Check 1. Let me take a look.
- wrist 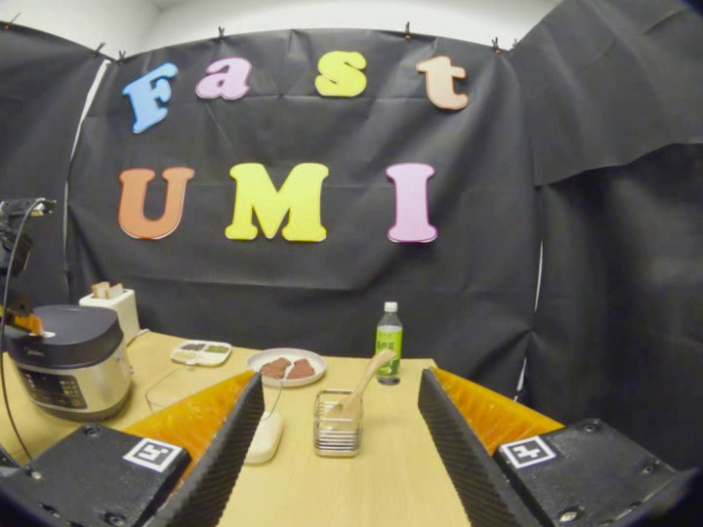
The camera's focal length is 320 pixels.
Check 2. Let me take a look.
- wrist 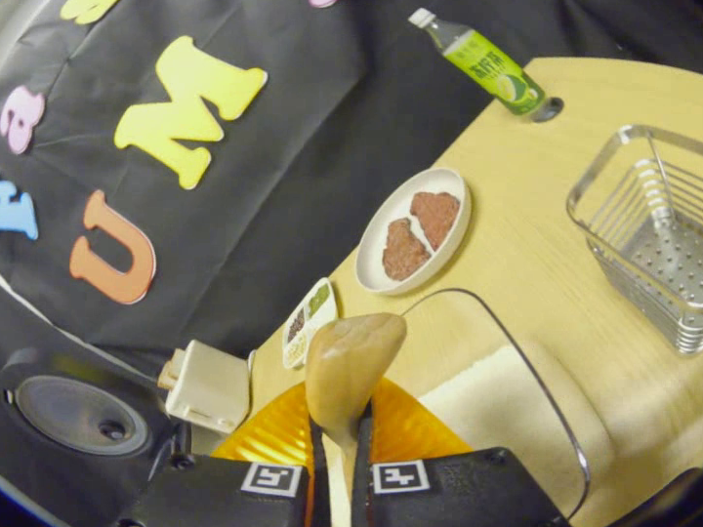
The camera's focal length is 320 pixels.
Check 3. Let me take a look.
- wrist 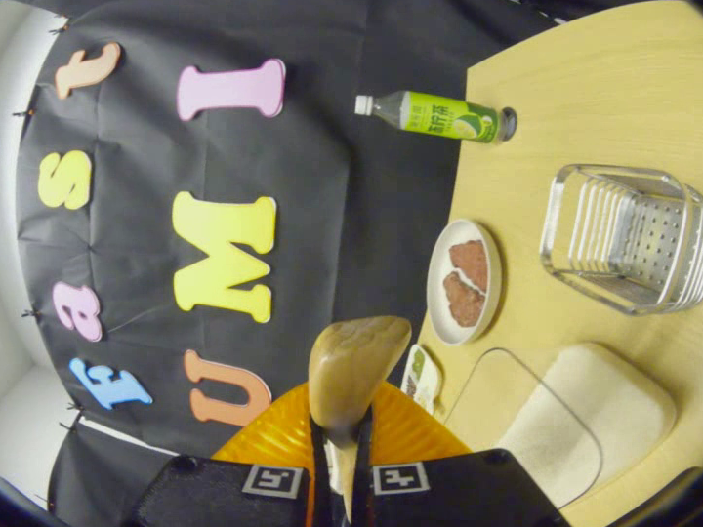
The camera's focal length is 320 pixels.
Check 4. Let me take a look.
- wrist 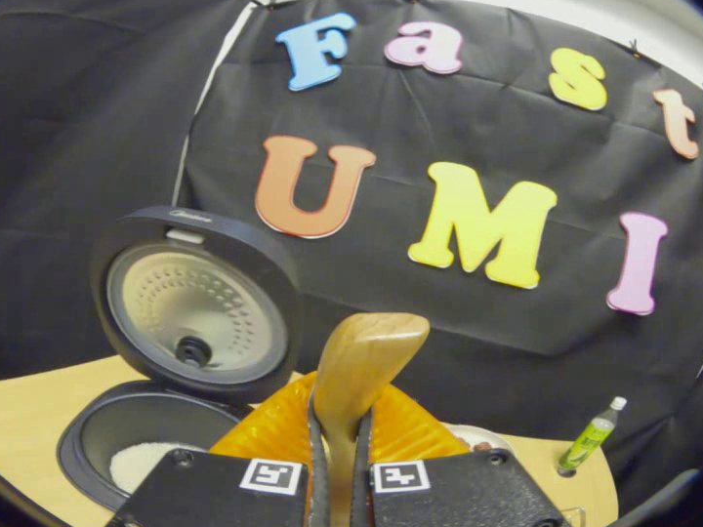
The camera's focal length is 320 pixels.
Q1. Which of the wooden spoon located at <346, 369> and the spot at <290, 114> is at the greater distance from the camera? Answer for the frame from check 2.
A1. The spot at <290, 114>.

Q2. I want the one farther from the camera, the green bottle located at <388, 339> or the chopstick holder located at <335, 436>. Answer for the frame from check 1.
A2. The green bottle.

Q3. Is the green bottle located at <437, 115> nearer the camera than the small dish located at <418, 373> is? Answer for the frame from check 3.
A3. Yes.

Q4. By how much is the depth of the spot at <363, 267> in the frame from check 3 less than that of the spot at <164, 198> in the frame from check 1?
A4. 214 mm.

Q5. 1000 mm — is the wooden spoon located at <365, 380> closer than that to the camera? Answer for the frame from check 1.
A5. Yes.

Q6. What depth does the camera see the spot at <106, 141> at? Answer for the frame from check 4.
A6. Approximately 621 mm.

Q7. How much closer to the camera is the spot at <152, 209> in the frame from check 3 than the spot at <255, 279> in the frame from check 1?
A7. 314 mm.

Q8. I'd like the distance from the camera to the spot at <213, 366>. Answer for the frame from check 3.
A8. Approximately 864 mm.

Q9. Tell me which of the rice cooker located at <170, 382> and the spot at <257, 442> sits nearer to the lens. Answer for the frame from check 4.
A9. The spot at <257, 442>.

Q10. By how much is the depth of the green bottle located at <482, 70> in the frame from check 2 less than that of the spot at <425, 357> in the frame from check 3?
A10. 329 mm.

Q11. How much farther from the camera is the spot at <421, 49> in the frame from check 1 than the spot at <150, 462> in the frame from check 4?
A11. 786 mm.

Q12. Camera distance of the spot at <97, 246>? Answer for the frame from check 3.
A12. Approximately 742 mm.

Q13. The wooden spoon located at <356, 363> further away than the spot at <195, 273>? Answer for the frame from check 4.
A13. No.

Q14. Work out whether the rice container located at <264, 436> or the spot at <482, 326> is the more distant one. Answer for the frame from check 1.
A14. The spot at <482, 326>.

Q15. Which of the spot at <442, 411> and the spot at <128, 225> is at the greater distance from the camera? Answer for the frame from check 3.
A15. The spot at <128, 225>.

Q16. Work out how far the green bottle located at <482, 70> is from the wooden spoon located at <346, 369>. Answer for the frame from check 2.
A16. Approximately 392 mm.

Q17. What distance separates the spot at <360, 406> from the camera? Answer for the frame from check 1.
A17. Approximately 455 mm.

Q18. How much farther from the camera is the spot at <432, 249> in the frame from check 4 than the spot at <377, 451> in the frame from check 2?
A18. 717 mm.

